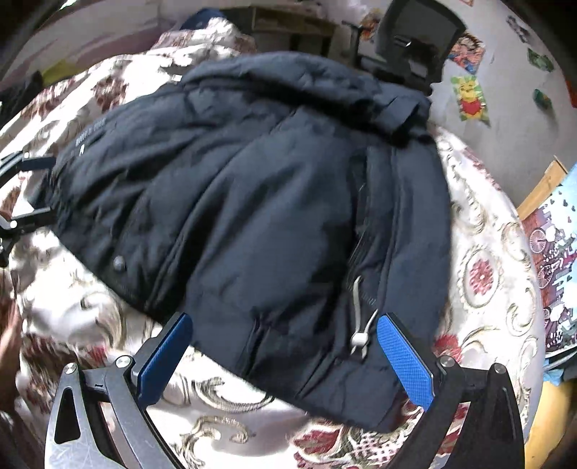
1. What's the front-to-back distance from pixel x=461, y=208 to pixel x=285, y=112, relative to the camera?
around 2.1 in
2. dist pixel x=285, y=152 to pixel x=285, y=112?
around 5.7 in
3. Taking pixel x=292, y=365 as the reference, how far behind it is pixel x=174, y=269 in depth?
around 1.1 in
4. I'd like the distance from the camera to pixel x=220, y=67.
around 10.2 in
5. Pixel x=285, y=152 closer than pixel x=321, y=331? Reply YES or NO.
NO
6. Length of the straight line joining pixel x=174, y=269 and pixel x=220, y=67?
around 13.1 in
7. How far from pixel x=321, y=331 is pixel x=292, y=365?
around 1.2 in
